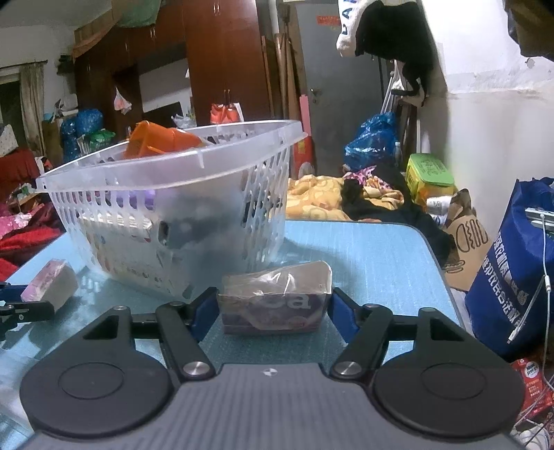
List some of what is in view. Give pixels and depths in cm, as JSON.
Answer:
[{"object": "pkt", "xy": [275, 299], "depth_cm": 13.0}]

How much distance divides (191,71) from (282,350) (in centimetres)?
268.0

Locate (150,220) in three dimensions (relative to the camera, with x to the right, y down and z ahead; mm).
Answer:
(-82, -7, 157)

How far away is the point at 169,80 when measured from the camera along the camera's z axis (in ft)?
8.480

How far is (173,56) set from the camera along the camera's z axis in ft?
7.394

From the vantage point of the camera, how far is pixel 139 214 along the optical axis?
15.8cm

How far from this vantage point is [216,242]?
0.547 ft

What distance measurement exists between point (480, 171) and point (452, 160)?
246mm

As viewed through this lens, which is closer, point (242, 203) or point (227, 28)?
point (242, 203)

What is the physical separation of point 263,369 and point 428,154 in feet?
4.160

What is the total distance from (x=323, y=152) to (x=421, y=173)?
5.685 feet

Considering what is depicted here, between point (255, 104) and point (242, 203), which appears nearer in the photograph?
point (242, 203)

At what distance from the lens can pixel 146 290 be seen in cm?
21.7

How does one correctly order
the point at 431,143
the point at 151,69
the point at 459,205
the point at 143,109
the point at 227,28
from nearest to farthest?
the point at 459,205 → the point at 431,143 → the point at 227,28 → the point at 151,69 → the point at 143,109

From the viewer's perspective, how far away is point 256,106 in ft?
7.122

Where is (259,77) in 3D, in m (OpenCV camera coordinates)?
(-0.142, -1.395, 2.037)

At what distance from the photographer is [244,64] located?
1.992m

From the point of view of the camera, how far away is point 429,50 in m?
0.798
